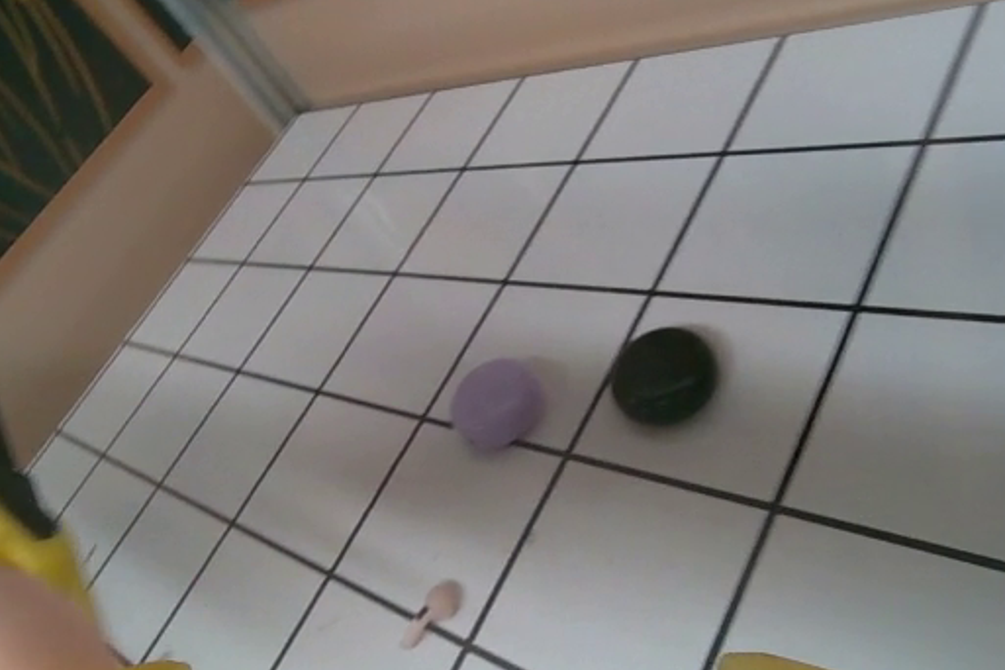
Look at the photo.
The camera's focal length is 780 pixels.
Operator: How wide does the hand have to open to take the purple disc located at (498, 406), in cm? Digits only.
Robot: 5.0
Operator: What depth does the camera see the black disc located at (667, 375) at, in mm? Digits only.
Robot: 343
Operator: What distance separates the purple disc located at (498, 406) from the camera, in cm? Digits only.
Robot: 39.0
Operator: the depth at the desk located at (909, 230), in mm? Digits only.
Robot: 339
